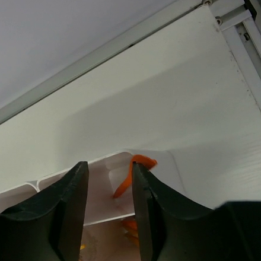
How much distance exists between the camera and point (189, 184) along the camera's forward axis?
0.916 feet

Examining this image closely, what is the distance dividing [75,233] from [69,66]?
12.25 inches

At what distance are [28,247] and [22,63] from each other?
0.319m

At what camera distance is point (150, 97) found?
0.303 metres

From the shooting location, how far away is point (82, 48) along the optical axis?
0.337 meters

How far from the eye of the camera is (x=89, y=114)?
334 mm

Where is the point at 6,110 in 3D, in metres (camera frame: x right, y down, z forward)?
(-0.225, -0.037, 0.406)

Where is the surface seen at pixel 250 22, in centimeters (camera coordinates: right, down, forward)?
(13.8, -12.5, 28.5)

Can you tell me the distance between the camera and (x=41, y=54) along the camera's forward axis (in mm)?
316

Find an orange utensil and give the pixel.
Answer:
(126, 181)

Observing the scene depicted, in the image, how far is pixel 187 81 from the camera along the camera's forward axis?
288 mm

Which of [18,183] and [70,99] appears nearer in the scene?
[70,99]

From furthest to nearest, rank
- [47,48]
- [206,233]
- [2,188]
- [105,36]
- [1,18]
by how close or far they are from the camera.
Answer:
[2,188] > [105,36] > [47,48] > [1,18] > [206,233]

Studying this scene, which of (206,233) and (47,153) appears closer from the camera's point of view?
(206,233)

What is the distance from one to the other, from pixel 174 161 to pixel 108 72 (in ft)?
0.497

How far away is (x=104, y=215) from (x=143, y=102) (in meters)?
0.153

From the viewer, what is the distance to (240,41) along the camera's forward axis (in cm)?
28.4

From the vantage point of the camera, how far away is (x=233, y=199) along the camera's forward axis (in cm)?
26.2

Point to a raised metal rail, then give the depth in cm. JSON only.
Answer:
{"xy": [260, 82], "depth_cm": 27.3}
